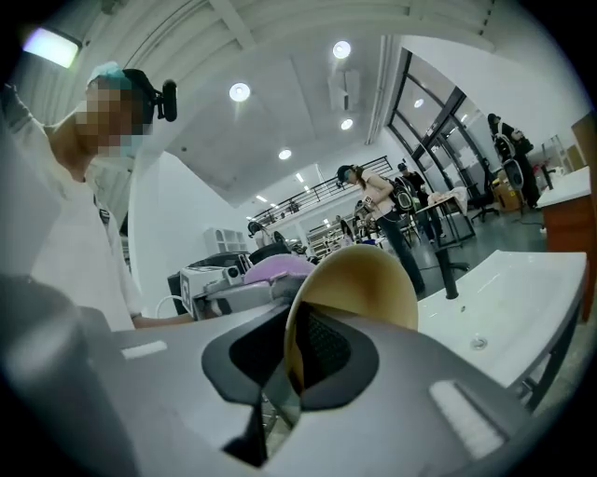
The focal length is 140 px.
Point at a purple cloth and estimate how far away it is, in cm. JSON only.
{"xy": [274, 265], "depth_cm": 14.3}
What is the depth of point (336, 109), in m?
4.194
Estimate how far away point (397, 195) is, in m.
1.110
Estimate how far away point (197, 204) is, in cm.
266.5
